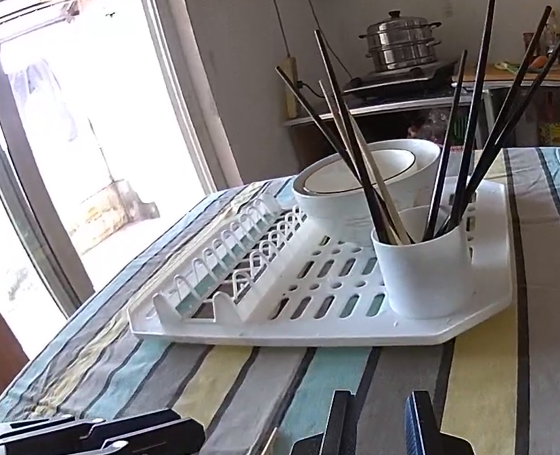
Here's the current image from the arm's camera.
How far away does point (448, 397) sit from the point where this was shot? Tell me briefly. Point (448, 397) is at a depth of 221 mm.
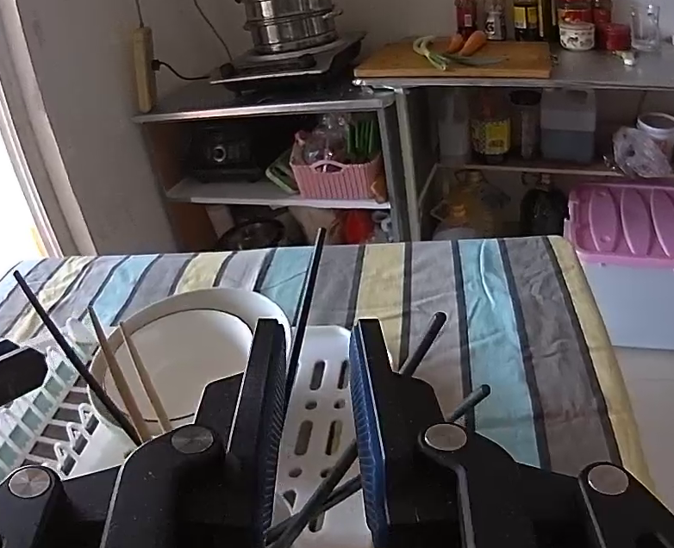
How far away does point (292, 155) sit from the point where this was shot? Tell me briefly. Point (292, 155) is at a depth of 1339 mm.
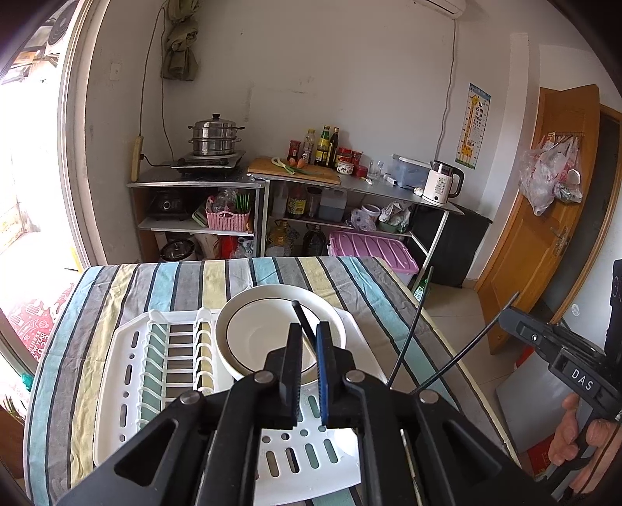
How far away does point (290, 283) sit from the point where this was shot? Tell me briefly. Point (290, 283) is at a depth of 464 mm.
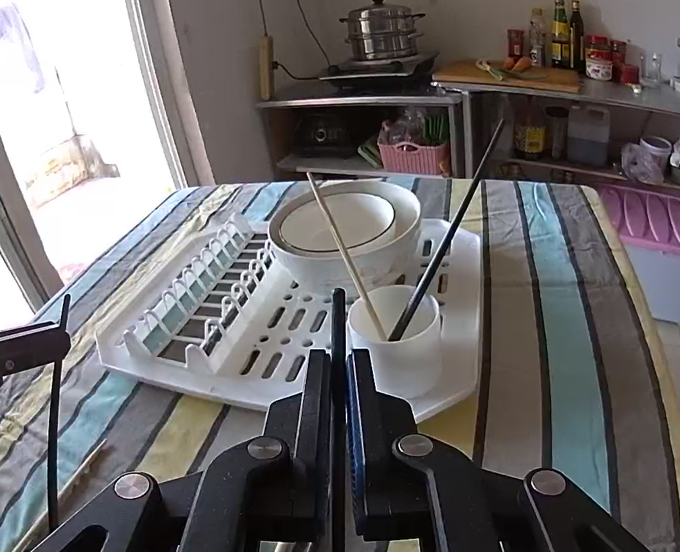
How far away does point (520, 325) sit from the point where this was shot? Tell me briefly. Point (520, 325) is at a depth of 372 mm.
